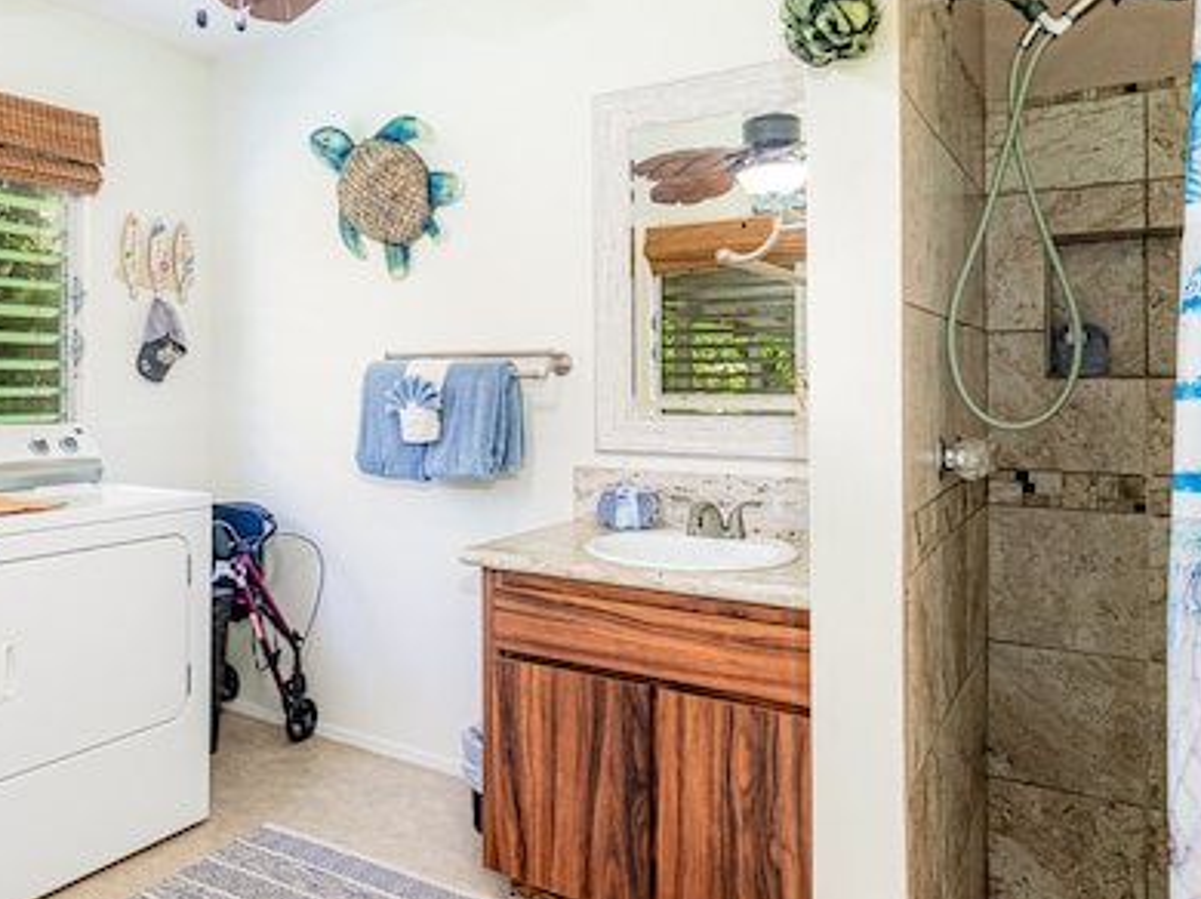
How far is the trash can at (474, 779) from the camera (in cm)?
264.1
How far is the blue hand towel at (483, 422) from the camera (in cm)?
277.9
